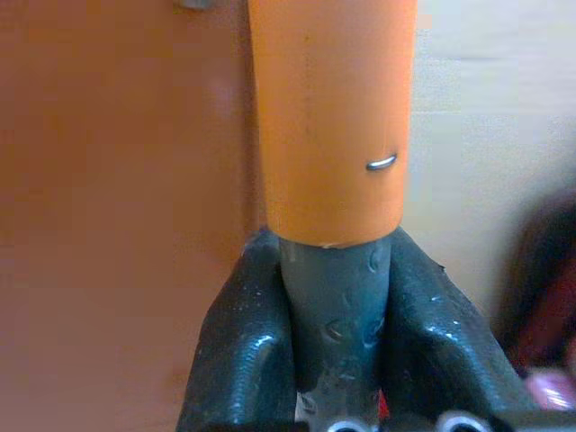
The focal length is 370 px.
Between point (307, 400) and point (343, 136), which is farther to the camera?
point (307, 400)

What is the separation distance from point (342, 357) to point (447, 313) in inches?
0.80

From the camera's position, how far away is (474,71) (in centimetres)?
49.6

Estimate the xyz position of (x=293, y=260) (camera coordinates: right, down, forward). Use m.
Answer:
(0.001, 0.008, 0.063)

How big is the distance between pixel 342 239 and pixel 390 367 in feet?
0.096

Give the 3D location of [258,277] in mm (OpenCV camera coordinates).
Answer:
(-6, 12, 68)

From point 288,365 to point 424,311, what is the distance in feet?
0.084

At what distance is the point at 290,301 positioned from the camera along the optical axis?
0.221 ft

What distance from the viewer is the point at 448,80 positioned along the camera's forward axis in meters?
0.496

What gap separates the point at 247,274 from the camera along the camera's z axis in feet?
0.228

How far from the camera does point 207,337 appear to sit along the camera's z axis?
6.1cm

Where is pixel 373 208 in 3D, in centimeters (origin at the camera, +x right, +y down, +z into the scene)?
(1.3, -0.1, 5.8)

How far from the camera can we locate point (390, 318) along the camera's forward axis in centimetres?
6.7

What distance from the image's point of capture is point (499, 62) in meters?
0.494

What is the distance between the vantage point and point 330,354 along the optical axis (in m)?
0.067

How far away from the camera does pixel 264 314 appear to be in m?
0.062
